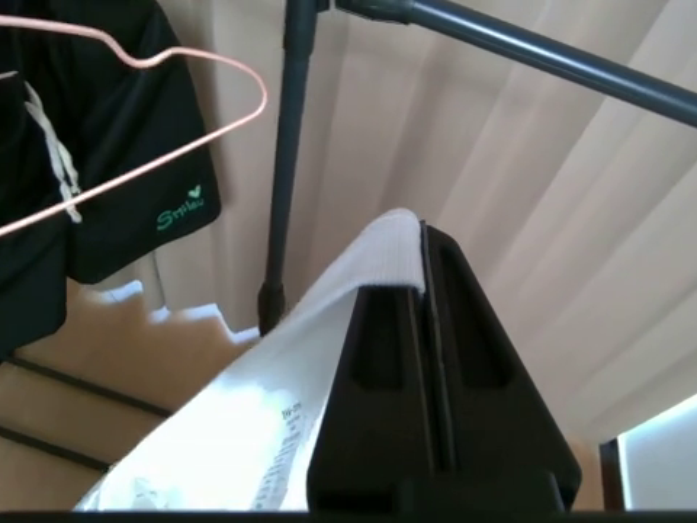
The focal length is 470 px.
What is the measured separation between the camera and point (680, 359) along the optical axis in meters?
1.039

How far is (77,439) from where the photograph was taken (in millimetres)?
1190

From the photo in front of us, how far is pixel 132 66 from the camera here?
528mm

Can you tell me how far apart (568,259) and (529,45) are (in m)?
0.711

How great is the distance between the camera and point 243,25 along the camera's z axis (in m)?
0.738

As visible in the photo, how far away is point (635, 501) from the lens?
1.201 meters

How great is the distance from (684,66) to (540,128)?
0.655 ft

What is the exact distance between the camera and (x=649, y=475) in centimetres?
118.7

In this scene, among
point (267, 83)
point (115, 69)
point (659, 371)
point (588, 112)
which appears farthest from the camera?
point (659, 371)

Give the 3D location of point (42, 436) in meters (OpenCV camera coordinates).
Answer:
(-0.739, 0.425, 1.180)

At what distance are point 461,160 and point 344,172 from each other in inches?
9.15

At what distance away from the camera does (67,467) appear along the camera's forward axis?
115.2cm

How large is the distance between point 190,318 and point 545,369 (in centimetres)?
103.2

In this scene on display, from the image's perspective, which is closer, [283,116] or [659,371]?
[283,116]

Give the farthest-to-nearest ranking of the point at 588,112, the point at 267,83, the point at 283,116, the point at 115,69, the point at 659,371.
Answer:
the point at 659,371, the point at 267,83, the point at 588,112, the point at 115,69, the point at 283,116

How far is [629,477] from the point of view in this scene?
4.131ft

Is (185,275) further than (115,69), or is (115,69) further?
(185,275)

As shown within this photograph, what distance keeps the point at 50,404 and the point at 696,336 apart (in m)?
1.542

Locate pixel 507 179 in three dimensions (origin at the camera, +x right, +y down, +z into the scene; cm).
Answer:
(28.0, -14.4, 81.2)

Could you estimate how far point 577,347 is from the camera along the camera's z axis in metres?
1.112

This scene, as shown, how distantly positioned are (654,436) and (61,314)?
1.408 m

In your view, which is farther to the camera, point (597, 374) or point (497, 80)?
point (597, 374)

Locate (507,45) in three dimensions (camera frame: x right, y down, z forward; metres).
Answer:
(0.101, -0.137, 0.292)
